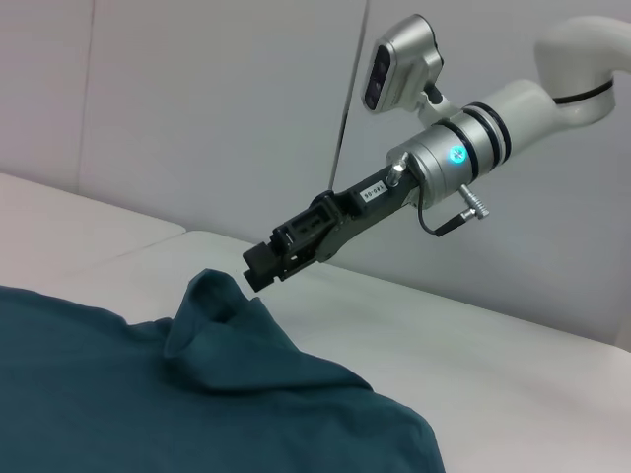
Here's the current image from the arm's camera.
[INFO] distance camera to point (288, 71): 0.786 m.
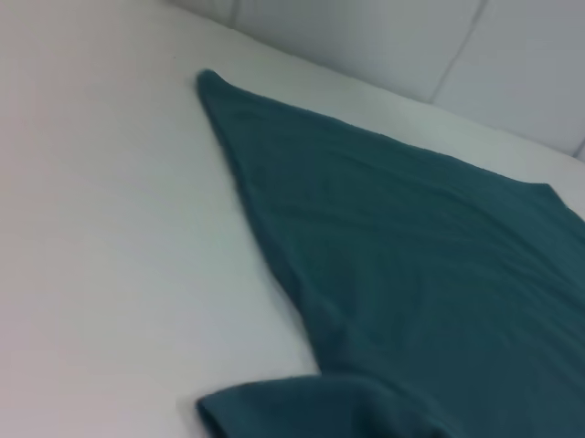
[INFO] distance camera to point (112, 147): 0.406 m.
